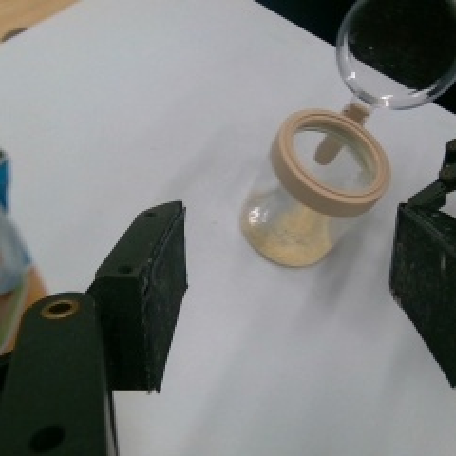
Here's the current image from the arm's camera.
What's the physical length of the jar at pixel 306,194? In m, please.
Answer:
close to 0.118 m
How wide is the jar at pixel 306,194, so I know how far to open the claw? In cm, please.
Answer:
7.5 cm
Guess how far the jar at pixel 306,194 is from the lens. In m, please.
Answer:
Estimated at 0.252 m.
